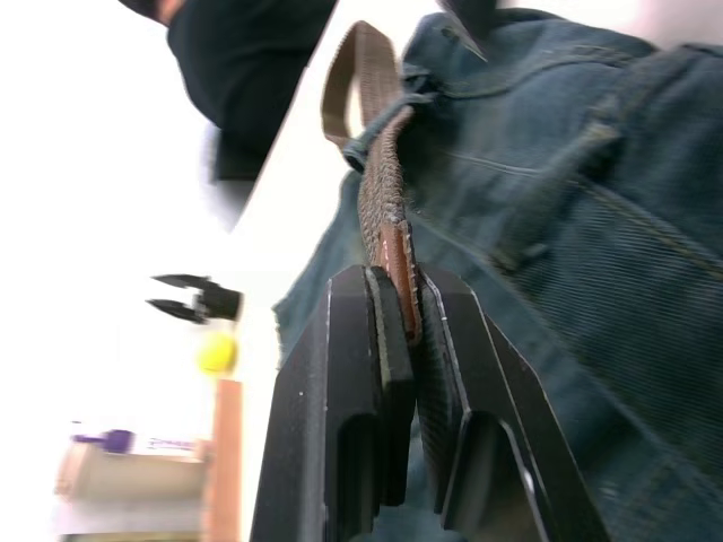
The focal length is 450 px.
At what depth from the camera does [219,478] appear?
20.21 inches

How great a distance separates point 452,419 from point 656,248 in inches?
3.58

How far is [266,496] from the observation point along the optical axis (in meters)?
0.054

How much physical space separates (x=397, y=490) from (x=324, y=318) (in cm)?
3.0

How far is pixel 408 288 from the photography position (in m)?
0.081

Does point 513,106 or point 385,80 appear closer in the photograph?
point 513,106

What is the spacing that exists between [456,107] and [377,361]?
227mm

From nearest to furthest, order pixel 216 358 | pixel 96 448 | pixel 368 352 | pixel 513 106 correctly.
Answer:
1. pixel 368 352
2. pixel 513 106
3. pixel 96 448
4. pixel 216 358

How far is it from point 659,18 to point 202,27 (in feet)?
3.003

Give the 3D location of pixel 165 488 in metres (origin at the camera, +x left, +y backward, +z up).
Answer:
(0.233, -0.534, -0.267)

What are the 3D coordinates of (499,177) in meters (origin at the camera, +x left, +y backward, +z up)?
(-0.064, -0.198, 0.041)

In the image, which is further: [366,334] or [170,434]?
[170,434]

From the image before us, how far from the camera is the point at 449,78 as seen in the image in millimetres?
272

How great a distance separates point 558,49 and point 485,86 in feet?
0.160

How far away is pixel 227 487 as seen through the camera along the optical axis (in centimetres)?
51.0

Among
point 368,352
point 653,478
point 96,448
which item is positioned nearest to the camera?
point 368,352

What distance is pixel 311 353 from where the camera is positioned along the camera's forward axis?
66mm

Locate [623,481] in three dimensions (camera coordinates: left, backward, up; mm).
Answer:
(-73, -120, -59)

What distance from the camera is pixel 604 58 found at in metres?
0.167

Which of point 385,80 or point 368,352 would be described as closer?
point 368,352

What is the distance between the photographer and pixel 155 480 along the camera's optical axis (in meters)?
0.526

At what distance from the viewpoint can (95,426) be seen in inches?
20.63

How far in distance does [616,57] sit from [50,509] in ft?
2.215
